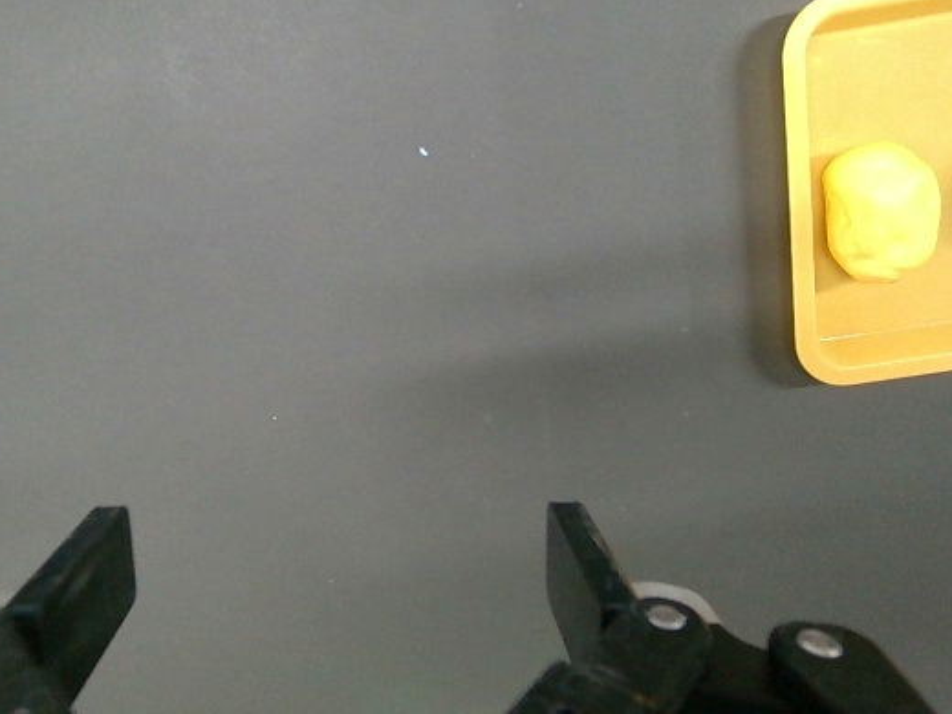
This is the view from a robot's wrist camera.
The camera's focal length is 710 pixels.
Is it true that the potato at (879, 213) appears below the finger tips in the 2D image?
No.
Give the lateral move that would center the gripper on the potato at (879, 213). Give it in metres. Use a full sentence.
The left/right gap between the gripper fingers and the potato at (879, 213) measures 0.32 metres right.
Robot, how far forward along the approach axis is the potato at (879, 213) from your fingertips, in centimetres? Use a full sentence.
For the fingertips to be even with the potato at (879, 213), the arm must advance 29 centimetres.
